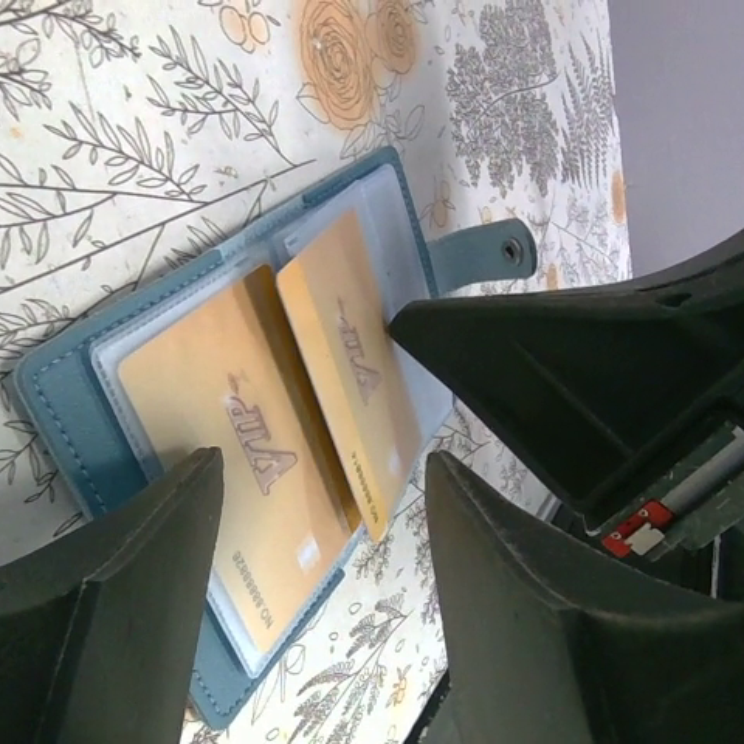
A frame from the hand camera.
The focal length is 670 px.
Prompt: Pretend the robot grabs the orange-yellow card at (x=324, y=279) and brings it to the blue card holder at (x=479, y=254). Does the gripper carry it left or right in the frame?
[1] left
[2] right
Response: 2

Prompt: Hey, if I nudge the gripper 10 centimeters forward, are the fingertips going to end up short of the orange-yellow card?
[1] No
[2] Yes
Response: 1

